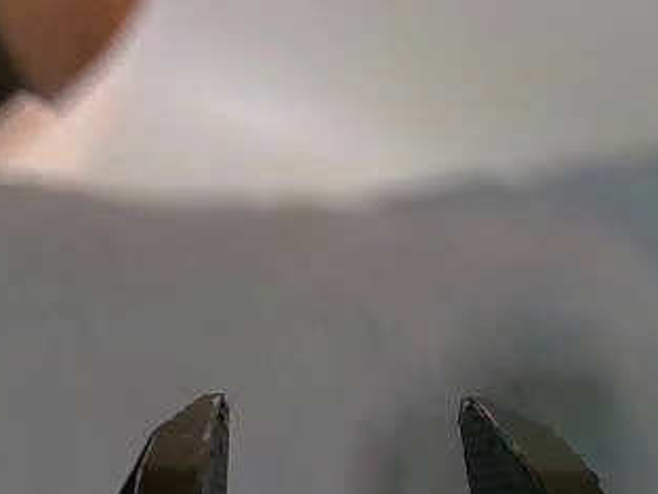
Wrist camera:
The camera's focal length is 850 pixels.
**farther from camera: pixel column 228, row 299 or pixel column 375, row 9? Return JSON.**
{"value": "pixel column 375, row 9"}

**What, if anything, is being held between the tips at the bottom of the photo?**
Nothing appears to be held between the tips.

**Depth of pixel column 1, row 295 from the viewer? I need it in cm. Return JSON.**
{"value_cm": 33.0}

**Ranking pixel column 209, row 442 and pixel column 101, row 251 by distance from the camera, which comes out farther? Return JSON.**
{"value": "pixel column 101, row 251"}

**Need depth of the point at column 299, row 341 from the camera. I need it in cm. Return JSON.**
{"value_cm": 29.6}

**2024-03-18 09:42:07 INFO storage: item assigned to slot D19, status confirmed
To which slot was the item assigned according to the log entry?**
The item was assigned to slot D19.

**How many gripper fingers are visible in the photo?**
Two

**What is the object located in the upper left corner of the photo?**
A blurry brown object

